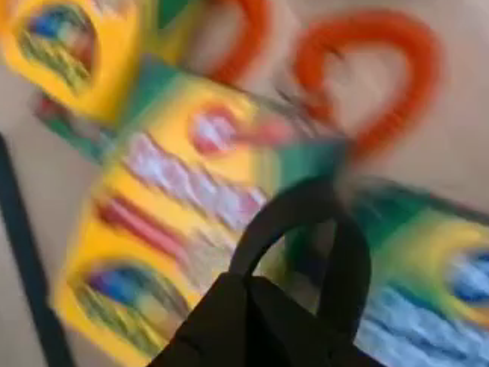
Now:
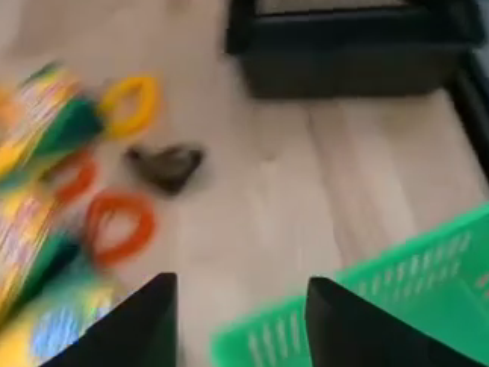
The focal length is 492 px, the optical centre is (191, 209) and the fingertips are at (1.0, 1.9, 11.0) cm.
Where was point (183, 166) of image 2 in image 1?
out of view
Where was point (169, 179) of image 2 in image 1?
out of view
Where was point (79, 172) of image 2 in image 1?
[240, 11]
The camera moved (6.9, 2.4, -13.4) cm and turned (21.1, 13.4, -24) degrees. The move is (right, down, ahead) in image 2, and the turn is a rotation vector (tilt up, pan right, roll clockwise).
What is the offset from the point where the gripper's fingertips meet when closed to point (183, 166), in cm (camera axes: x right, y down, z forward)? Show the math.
Same point in image 1: out of view, so can't triangulate
Depth by eye ≈ 32.5 cm
Right of the camera = (x - centre x) × depth / focal length = (183 - 191) × 32.5 / 492 = -0.5 cm
Down from the camera = (y - centre y) × depth / focal length = (166 - 209) × 32.5 / 492 = -2.8 cm
From the fingertips = (right, down, depth) - fingertips = (-0.5, -2.8, 32.5) - (1.0, 1.9, 11.0) = (-1.5, -4.7, 21.5) cm
Is that point where the fingertips would close? no
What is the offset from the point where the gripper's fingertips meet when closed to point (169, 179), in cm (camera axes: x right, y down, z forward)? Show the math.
Same point in image 1: out of view, so can't triangulate
Depth by eye ≈ 32.0 cm
Right of the camera = (x - centre x) × depth / focal length = (169 - 191) × 32.0 / 492 = -1.4 cm
Down from the camera = (y - centre y) × depth / focal length = (179 - 209) × 32.0 / 492 = -2.0 cm
From the fingertips = (right, down, depth) - fingertips = (-1.4, -2.0, 32.0) - (1.0, 1.9, 11.0) = (-2.4, -3.9, 21.0) cm
Is that point where the fingertips would close? no
